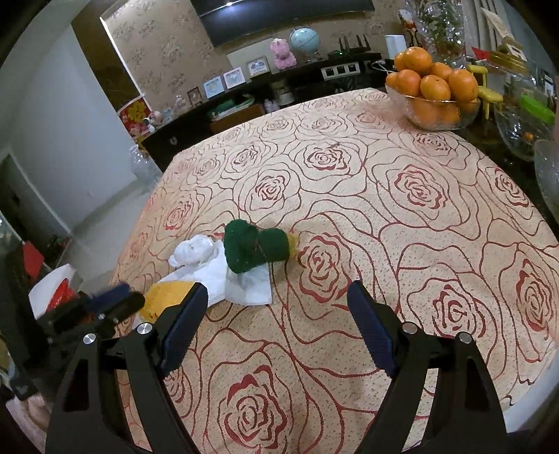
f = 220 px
Of the spot at column 274, row 66 and the spot at column 117, row 271, which sits deeper in the scene?
=> spot at column 274, row 66
Which of the two, the spot at column 333, row 145 or the spot at column 318, row 334, is further from the camera?
=> spot at column 333, row 145
So how far away from us is the spot at column 328, row 273 in this picture (mm)?
=> 181
